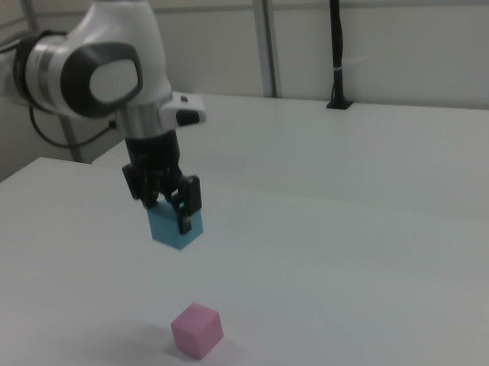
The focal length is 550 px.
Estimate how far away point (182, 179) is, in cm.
81.9
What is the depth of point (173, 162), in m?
0.818
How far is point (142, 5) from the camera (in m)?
0.706
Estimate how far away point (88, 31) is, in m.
0.673
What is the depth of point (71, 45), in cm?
65.8
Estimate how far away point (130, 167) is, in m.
0.877
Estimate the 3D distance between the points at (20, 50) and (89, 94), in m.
0.124
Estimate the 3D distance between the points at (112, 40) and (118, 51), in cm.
1.7
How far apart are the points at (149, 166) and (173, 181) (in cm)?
4.4
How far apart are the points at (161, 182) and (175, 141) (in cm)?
6.6
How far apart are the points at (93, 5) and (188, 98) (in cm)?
17.7
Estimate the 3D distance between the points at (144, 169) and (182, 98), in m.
0.116
